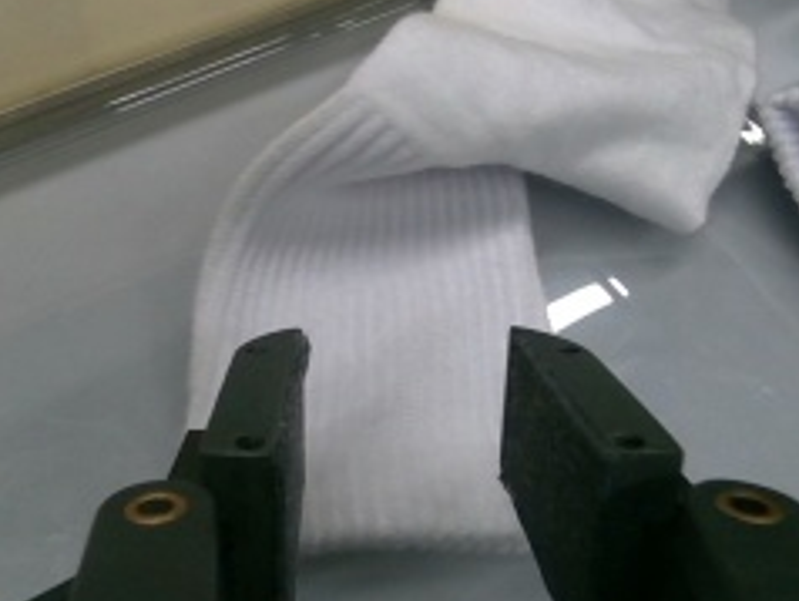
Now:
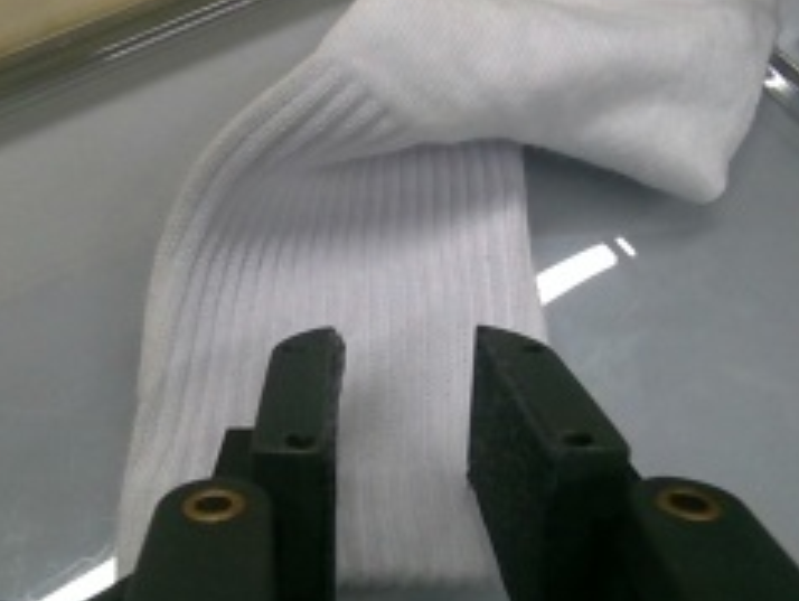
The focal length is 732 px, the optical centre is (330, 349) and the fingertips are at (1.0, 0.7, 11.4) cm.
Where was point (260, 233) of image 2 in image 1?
[292, 244]
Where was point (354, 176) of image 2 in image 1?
[374, 195]
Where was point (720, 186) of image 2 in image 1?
[700, 218]
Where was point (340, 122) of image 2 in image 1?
[364, 148]
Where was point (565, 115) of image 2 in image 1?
[562, 148]
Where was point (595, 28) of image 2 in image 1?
[592, 73]
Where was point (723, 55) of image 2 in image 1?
[706, 101]
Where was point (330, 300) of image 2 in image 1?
[357, 303]
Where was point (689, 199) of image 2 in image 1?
[673, 229]
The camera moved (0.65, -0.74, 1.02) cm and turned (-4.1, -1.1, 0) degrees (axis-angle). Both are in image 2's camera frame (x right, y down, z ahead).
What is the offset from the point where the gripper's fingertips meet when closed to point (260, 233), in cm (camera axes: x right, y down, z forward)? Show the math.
In image 1: (292, 244)
Lens distortion: small
With the camera's turn undone = (292, 244) rotated by (4.1, 1.1, 0) degrees = (306, 190)
Parallax in x = 306 − 260 = 46 px
Pixels from centre = 306 − 330 = -24 px
Depth = (focal length × move right − pixels from centre × move ahead) ÷ parallax = (732 × 0.65 − (-24) × 1.02) ÷ 46 = (475.8 − (-24.48)) ÷ 46 = 500.28 ÷ 46 = 10.9 cm
Right of the camera = (x − centre x) × depth ÷ focal length = (260 − 330) × 10.9 ÷ 732 = -1.0 cm
Down from the camera = (y − centre y) × depth ÷ focal length = (233 − 349) × 10.9 ÷ 732 = -1.7 cm
From the fingertips = (right, down, depth) − fingertips = (-1.0, -1.7, 10.9) − (1.0, 0.7, 11.4) = (-2.0, -2.4, -0.5) cm
Is that point where the fingertips would close? no
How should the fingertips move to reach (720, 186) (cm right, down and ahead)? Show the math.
In image 1: (700, 218)
Lens distortion: small
With the camera's turn undone = (700, 218) rotated by (4.1, 1.1, 0) degrees = (724, 162)
Parallax in y = 162 − 186 = -24 px
Pixels from centre = 162 − 349 = -187 px
Depth = (focal length × move down − pixels from centre × move ahead) ÷ parallax = (732 × (-0.74) − (-187) × 1.02) ÷ (-24) = (-541.68 − (-190.74)) ÷ (-24) = -350.94 ÷ (-24) = 14.6 cm
Right of the camera = (x − centre x) × depth ÷ focal length = (720 − 330) × 14.6 ÷ 732 = 7.8 cm
Down from the camera = (y − centre y) × depth ÷ focal length = (186 − 349) × 14.6 ÷ 732 = -3.3 cm
From the fingertips = (right, down, depth) − fingertips = (7.8, -3.3, 14.6) − (1.0, 0.7, 11.4) = (6.8, -4.0, 3.2) cm
Is that point where the fingertips would close? no
